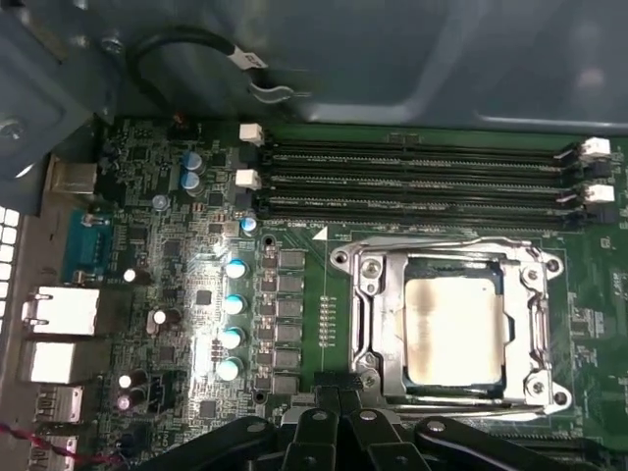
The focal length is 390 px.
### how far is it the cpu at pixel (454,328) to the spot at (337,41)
12.0 centimetres

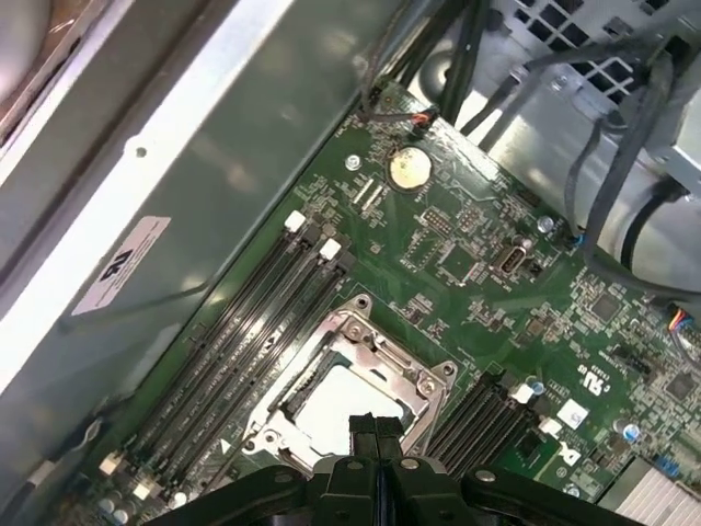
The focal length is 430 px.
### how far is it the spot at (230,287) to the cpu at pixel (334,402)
7.8 centimetres

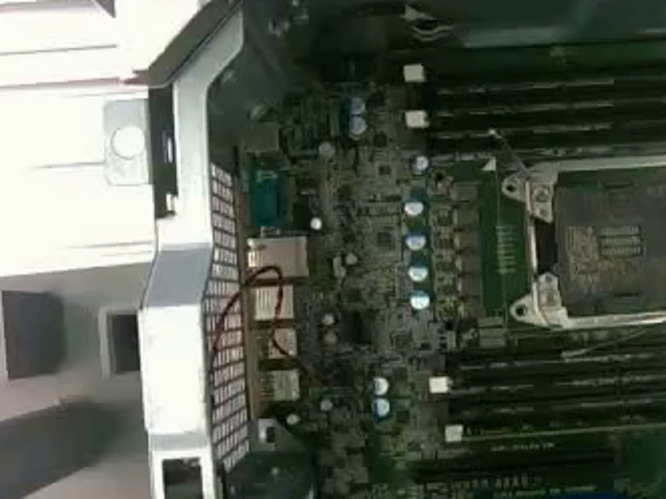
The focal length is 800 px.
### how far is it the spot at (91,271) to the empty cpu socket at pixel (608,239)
23.8 centimetres

